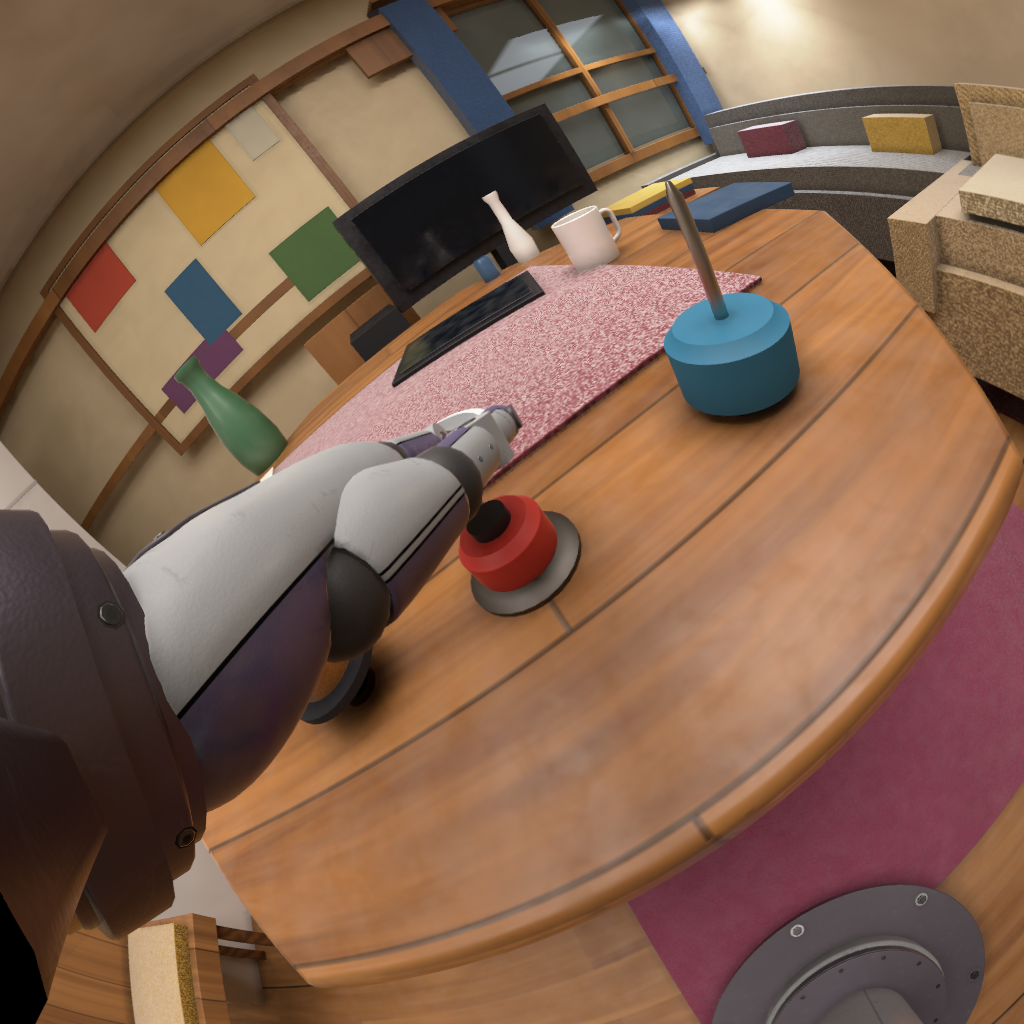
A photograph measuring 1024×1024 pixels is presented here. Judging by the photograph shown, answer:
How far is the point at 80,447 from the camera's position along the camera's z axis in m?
1.765

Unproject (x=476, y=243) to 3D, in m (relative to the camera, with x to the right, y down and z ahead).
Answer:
(-0.142, -1.075, 1.540)

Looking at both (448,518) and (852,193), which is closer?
(448,518)

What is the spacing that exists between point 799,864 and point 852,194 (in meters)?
2.264

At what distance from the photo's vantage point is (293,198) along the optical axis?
1612 mm

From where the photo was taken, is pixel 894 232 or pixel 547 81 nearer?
pixel 894 232

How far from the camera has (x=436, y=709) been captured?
288mm

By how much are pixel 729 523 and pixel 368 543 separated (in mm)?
246

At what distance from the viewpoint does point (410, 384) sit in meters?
0.815

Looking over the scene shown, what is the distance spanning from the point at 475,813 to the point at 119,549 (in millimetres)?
3263

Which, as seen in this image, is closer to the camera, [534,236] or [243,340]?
[243,340]

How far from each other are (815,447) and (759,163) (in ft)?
8.133

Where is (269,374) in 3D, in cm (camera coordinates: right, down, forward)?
(-134.3, -76.2, 211.0)

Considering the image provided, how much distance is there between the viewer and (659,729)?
203mm

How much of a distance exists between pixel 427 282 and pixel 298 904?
1.831m

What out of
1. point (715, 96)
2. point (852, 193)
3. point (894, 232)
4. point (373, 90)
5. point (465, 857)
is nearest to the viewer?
point (465, 857)

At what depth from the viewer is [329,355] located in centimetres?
182.9

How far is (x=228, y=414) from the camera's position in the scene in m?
1.038

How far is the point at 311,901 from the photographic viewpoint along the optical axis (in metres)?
0.212

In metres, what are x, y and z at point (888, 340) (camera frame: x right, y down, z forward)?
(0.331, -0.151, 0.267)

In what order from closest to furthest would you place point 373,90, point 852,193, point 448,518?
1. point 448,518
2. point 852,193
3. point 373,90

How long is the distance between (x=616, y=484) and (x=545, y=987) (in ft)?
3.550

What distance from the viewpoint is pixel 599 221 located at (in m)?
0.689
